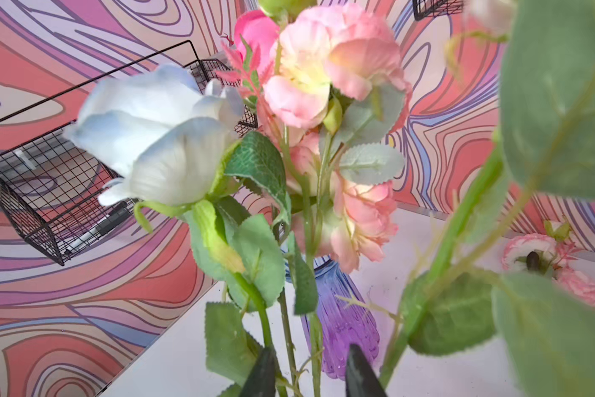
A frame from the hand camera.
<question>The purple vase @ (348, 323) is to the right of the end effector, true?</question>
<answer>yes</answer>
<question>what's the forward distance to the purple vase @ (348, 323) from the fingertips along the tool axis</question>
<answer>roughly 18.9 cm</answer>
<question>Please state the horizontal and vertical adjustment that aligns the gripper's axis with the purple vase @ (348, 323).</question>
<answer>right 5.7 cm; down 20.2 cm</answer>
